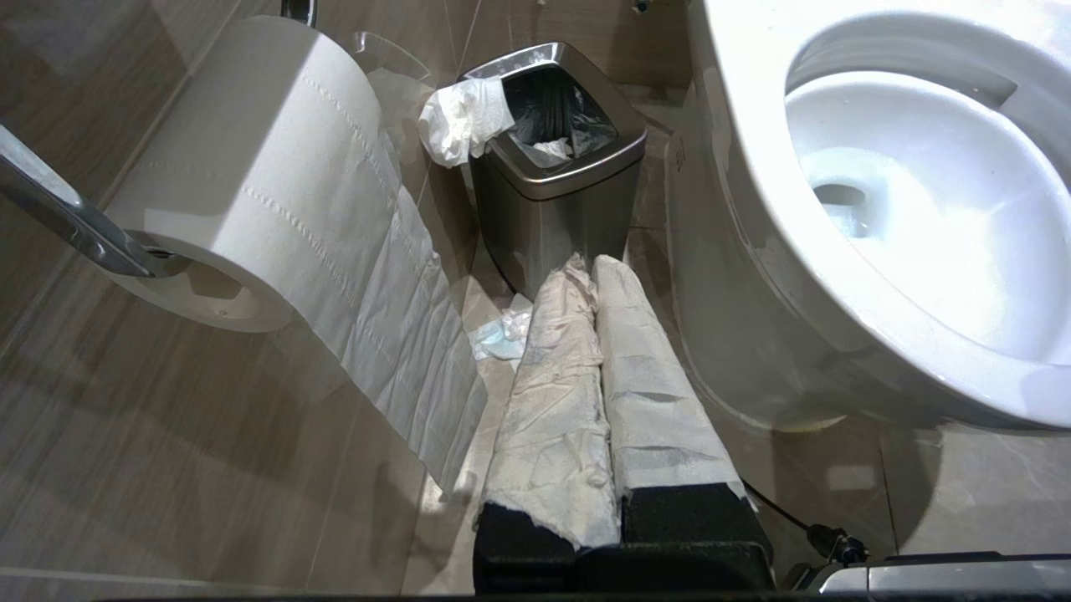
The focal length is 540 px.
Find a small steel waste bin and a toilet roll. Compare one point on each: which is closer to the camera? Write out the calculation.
Small steel waste bin: pixel (555, 210), depth ≈ 64.7 cm
Toilet roll: pixel (262, 191), depth ≈ 17.6 cm
Depths: 17.6 < 64.7
Closer to the camera: toilet roll
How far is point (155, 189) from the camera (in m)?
0.160
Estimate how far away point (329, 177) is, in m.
0.206
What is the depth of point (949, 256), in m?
0.566
